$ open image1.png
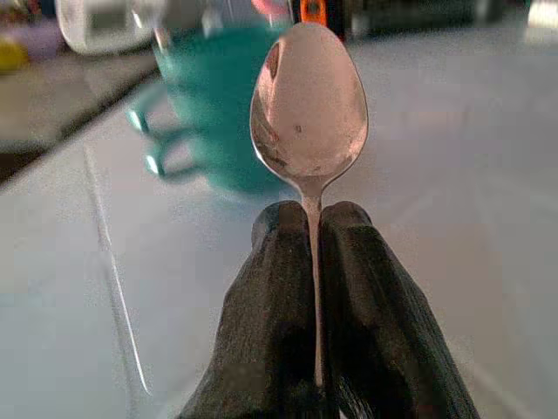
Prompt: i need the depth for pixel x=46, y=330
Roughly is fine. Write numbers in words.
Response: Seventeen centimetres

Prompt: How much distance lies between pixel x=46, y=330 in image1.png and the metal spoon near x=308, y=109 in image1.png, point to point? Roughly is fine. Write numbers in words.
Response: Seventeen centimetres

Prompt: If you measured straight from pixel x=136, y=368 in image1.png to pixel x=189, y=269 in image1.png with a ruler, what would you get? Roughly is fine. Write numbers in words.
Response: Six centimetres

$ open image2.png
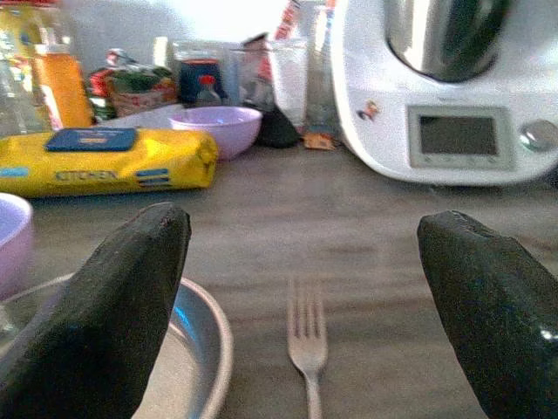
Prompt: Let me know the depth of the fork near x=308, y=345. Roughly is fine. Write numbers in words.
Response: Twenty centimetres

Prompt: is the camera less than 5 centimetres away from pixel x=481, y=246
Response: No

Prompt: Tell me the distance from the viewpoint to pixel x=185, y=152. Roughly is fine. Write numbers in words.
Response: Thirty-seven centimetres

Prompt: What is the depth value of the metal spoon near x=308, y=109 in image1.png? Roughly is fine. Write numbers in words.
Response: Twelve centimetres

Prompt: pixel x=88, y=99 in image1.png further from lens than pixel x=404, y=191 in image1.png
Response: Yes

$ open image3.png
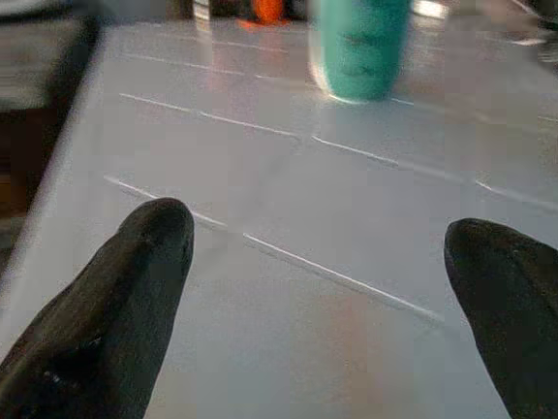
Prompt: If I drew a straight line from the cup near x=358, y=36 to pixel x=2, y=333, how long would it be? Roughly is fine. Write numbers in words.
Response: Twenty-eight centimetres

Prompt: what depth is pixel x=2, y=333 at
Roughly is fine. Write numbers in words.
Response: Fifteen centimetres

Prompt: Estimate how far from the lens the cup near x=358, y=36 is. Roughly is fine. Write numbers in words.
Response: Twenty-nine centimetres

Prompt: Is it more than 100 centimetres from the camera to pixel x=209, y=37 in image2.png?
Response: No

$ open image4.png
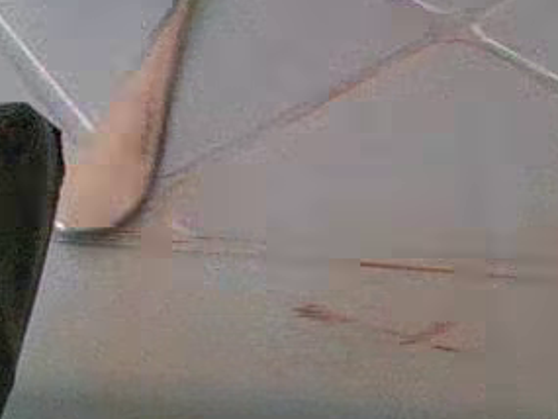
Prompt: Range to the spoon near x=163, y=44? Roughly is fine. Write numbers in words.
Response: Twenty-one centimetres

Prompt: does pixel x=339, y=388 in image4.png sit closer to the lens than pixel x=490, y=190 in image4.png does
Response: Yes

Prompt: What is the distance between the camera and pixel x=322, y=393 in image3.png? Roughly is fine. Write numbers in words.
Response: Thirteen centimetres

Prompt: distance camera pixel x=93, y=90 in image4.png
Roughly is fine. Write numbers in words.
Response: Nineteen centimetres

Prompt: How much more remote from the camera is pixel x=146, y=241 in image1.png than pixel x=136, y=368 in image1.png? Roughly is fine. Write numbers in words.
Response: Seven centimetres

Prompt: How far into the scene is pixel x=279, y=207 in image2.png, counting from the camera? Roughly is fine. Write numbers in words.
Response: Thirty-seven centimetres

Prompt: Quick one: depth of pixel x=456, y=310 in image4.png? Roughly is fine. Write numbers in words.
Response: Fourteen centimetres

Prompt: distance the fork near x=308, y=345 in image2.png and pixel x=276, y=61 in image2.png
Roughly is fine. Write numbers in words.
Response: Forty-nine centimetres

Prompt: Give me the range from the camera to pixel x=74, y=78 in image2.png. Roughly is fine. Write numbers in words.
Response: Forty-nine centimetres

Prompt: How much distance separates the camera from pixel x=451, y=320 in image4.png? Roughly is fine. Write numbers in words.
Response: Fourteen centimetres

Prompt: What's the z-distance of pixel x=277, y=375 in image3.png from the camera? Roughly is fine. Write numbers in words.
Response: Fourteen centimetres

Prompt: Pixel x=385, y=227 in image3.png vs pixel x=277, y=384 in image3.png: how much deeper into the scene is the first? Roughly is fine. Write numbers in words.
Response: Seven centimetres

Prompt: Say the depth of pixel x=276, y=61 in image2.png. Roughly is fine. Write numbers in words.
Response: Fifty-eight centimetres

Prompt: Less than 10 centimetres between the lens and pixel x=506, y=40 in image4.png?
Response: No

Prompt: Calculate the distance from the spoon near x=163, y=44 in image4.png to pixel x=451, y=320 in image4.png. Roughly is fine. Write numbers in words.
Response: Eleven centimetres

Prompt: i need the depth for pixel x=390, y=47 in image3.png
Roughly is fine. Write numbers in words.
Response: Thirty centimetres

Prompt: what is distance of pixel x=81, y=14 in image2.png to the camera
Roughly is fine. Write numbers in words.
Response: Sixty-three centimetres

